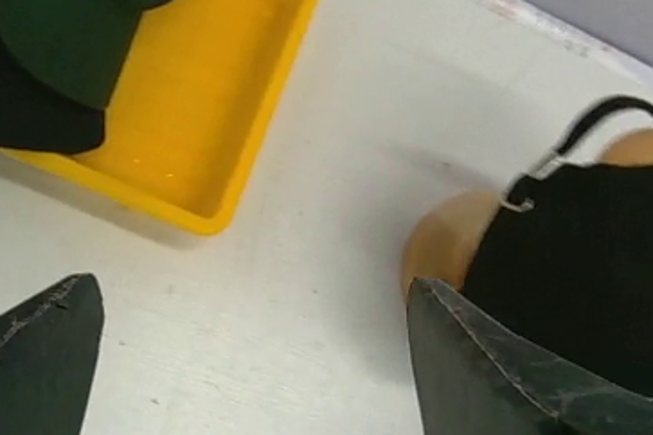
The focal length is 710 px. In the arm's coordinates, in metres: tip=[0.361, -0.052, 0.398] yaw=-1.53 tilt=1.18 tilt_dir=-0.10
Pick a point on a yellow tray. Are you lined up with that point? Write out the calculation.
Yellow tray: at (213, 54)
Spot straight below the gripper: (104, 376)
Offset right in the picture ≈ 0.067 m
Offset up in the picture ≈ 0.254 m
Picture right, in the arm's axes = (cos(yaw), sin(yaw)) = (cos(-1.53), sin(-1.53)) = (0.041, -0.999)
Picture up, in the arm's axes = (-sin(yaw), cos(yaw)) = (0.999, 0.041)
Move = offset right · picture right + offset up · picture up = 0.067 · (0.041, -0.999) + 0.254 · (0.999, 0.041) = (0.256, -0.057) m
Goal = tip + move = (0.361, -0.052) + (0.256, -0.057) = (0.617, -0.109) m
Distance to move = √(0.256² + (-0.057)²) = 0.262 m
Lined up (within 0.02 m)? 0.262 ≥ 0.02, so no
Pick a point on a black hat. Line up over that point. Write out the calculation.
Black hat: at (628, 270)
Spot straight below the gripper: (104, 376)
Offset right in the picture ≈ 0.253 m
Offset up in the picture ≈ 0.050 m
Picture right, in the arm's axes = (cos(yaw), sin(yaw)) = (cos(-1.53), sin(-1.53)) = (0.041, -0.999)
Picture up, in the arm's axes = (-sin(yaw), cos(yaw)) = (0.999, 0.041)
Move = offset right · picture right + offset up · picture up = 0.253 · (0.041, -0.999) + 0.050 · (0.999, 0.041) = (0.060, -0.251) m
Goal = tip + move = (0.361, -0.052) + (0.060, -0.251) = (0.421, -0.303) m
Distance to move = √(0.060² + (-0.251)²) = 0.258 m
Lined up before moving (within 0.02 m)? 0.258 ≥ 0.02, so no
